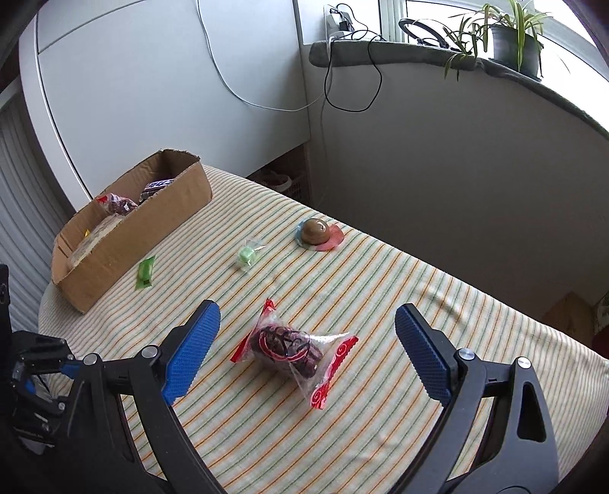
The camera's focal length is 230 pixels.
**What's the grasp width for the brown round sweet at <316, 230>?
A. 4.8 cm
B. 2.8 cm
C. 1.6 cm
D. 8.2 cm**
B.

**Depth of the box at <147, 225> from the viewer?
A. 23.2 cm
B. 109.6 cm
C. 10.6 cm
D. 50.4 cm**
A.

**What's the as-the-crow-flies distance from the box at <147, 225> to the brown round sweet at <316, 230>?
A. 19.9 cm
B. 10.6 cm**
A.

